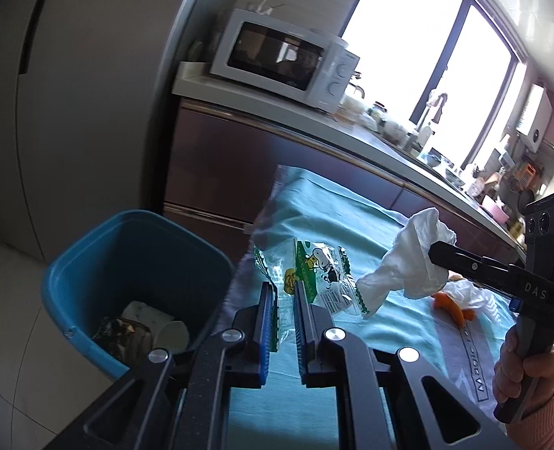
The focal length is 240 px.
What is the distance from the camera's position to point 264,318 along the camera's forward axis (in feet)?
0.291

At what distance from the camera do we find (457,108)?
3.863 feet

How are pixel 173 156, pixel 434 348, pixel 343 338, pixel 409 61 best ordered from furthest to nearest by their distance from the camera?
pixel 409 61 > pixel 173 156 > pixel 434 348 > pixel 343 338

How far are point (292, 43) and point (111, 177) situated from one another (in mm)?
655

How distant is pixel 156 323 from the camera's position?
1.007ft

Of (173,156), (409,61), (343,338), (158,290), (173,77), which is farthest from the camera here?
(409,61)

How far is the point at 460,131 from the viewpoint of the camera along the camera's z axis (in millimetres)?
1286

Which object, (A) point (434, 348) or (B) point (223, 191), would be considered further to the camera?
(B) point (223, 191)

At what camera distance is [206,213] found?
0.719 metres

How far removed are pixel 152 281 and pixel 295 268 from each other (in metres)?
0.287

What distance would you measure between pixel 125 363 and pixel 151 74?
0.529 metres

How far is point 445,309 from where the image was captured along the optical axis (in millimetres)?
285

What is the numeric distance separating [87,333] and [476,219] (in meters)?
1.382

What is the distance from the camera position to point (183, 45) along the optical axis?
1.418 ft

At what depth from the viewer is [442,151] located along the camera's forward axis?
1.386m

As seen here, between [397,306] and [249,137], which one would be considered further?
[249,137]

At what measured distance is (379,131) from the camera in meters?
1.120

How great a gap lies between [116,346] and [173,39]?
57.9cm

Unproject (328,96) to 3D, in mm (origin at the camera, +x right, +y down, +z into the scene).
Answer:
(173, -434, 717)

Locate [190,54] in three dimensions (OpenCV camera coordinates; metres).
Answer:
(-0.233, -0.456, 0.495)

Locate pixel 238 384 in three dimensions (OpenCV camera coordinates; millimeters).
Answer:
(-12, 51, 64)

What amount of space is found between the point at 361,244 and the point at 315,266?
0.220m
